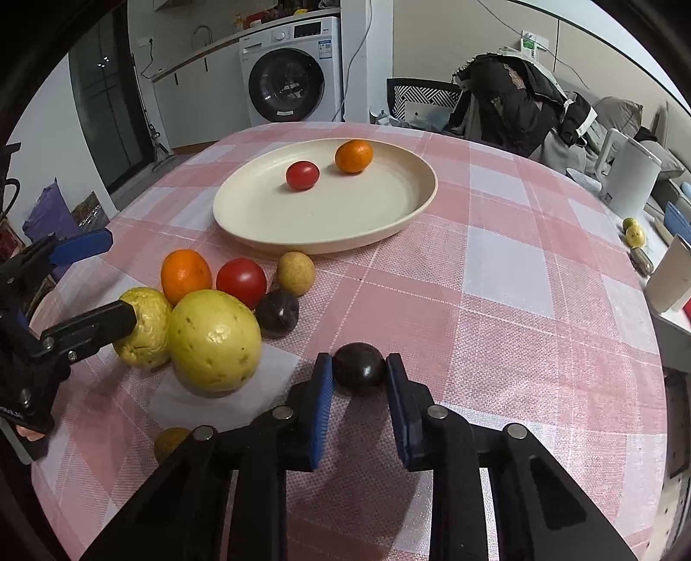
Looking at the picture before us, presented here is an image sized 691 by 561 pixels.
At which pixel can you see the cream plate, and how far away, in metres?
(402, 225), 0.170 metres

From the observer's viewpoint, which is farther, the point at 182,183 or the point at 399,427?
the point at 182,183

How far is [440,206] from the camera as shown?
22.4 cm

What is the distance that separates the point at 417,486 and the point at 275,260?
6.58 inches

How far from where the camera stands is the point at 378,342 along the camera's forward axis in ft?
0.474

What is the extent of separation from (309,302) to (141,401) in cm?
13.2

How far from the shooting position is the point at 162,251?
0.203 metres

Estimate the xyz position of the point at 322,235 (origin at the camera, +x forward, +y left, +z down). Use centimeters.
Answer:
(19.6, 2.7, -4.8)

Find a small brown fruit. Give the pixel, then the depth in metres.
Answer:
(296,272), 0.150 metres

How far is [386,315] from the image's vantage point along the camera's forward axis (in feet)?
0.508

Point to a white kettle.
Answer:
(631, 186)

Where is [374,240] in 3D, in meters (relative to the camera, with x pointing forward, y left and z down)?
(0.170, -0.011, -0.038)

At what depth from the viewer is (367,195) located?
0.229m

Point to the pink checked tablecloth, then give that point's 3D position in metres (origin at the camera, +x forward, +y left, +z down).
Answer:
(497,311), at (0.153, -0.090, 0.009)

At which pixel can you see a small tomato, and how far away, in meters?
[302,175], 0.227 meters

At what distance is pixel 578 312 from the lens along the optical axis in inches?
5.92

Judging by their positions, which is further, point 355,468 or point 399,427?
point 355,468

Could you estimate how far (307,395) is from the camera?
0.282ft

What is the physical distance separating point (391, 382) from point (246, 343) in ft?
0.213

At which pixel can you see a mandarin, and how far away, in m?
(354, 156), 0.238 m

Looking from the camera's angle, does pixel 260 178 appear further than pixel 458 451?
Yes

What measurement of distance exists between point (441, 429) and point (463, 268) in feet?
0.437

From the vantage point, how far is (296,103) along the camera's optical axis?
1.231 m
